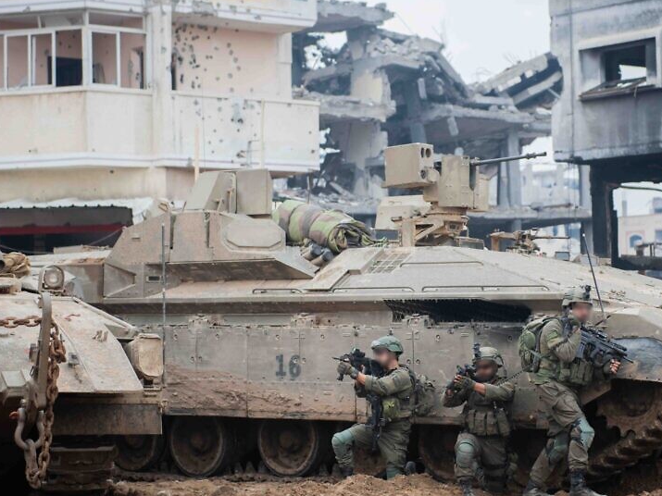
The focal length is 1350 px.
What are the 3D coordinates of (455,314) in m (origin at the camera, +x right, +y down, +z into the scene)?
(1.17, 0.62, 12.66)

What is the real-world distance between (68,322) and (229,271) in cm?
471

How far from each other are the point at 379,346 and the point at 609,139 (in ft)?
40.5

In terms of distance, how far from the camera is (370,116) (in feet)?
96.4

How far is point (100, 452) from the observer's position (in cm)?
920

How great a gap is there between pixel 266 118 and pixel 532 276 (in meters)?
12.7

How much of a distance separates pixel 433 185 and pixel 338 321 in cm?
224

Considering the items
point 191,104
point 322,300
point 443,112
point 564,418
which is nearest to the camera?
point 564,418

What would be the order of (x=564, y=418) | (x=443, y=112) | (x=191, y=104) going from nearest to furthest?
1. (x=564, y=418)
2. (x=191, y=104)
3. (x=443, y=112)

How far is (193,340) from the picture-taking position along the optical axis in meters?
13.8

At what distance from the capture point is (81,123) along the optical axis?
22655 millimetres

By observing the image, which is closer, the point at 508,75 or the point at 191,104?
the point at 191,104

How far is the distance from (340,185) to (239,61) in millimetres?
7119

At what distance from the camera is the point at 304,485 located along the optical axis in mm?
11471

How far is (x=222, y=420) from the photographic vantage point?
13.9 meters

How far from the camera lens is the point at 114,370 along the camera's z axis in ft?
30.4

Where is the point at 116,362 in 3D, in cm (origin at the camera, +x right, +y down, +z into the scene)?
(-148, 79, 941)

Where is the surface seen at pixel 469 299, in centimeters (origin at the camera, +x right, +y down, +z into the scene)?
(128, 47, 1245)

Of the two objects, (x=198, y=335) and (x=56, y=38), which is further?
(x=56, y=38)

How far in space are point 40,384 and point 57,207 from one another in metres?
15.7

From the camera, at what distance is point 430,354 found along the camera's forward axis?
41.0 ft

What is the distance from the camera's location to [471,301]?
1253 centimetres

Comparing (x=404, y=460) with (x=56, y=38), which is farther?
(x=56, y=38)
